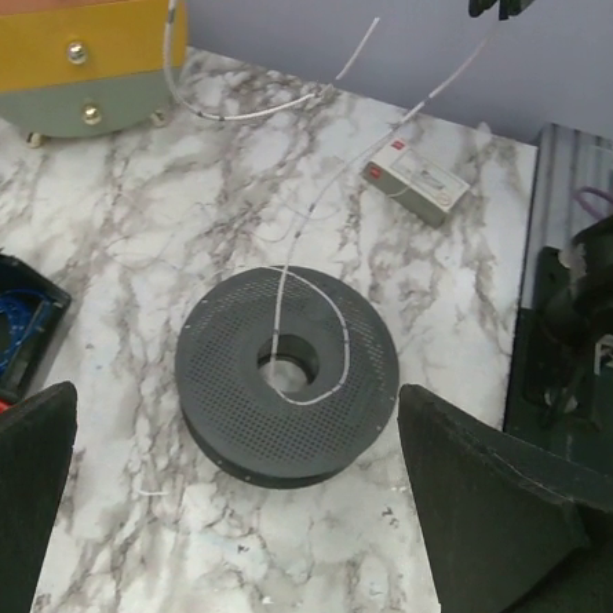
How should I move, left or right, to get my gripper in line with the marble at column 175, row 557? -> The marble at column 175, row 557? left.
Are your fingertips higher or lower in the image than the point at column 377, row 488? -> The fingertips are higher in the image.
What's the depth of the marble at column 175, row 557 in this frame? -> Roughly 46.5 centimetres.
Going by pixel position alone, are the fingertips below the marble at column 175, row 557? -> No.
